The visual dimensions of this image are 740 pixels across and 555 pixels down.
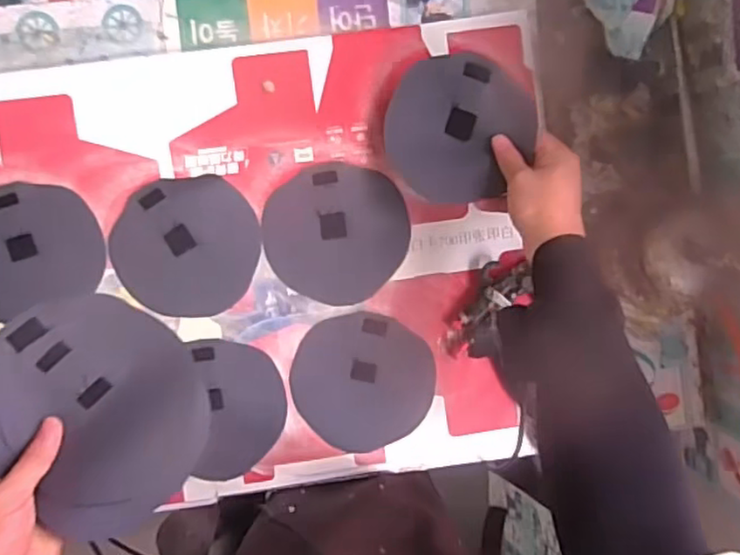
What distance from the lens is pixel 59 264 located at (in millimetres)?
661

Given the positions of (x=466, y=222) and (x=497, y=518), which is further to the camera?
(x=497, y=518)

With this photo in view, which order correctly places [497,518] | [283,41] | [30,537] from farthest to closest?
[497,518] > [283,41] > [30,537]

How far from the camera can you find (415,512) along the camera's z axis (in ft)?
2.116

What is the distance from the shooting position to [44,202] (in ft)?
2.165

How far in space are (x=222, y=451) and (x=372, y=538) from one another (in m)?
0.188

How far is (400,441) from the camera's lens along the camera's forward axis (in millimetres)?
711

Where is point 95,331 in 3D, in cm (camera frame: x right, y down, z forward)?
(-22.0, 4.3, 52.1)

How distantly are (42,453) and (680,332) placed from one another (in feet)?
2.137

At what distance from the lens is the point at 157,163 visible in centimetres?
66.5

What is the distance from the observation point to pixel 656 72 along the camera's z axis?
706 mm

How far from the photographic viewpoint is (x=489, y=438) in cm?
71.6

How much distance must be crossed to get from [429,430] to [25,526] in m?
0.395

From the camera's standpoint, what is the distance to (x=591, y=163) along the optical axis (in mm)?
701

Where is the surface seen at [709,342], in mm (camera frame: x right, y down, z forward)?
(383, 73, 735)

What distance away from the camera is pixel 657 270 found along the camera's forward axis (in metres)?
0.593

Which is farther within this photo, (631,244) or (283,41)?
(283,41)

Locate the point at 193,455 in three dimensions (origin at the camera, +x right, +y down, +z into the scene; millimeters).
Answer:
(-150, 150, 551)

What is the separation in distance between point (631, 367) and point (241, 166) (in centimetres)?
42.1

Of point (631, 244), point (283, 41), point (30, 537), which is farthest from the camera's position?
point (283, 41)

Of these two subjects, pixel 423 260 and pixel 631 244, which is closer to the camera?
pixel 631 244

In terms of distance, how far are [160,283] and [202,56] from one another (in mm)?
237

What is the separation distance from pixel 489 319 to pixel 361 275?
141mm
